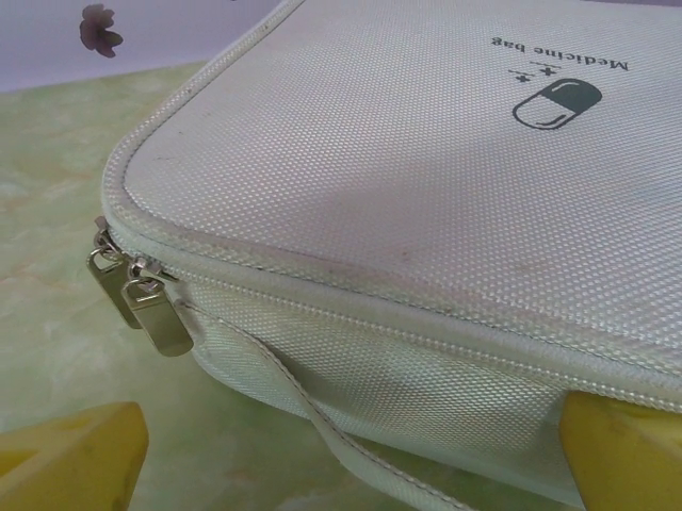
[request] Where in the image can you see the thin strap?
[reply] (336,439)
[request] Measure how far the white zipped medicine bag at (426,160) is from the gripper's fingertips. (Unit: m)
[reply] 0.070 metres
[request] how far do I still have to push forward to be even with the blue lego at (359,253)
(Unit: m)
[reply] I can't spot any blue lego.
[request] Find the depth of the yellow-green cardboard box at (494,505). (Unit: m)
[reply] I don't see any yellow-green cardboard box in this image.
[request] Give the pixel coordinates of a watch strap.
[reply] I don't see any watch strap in this image.
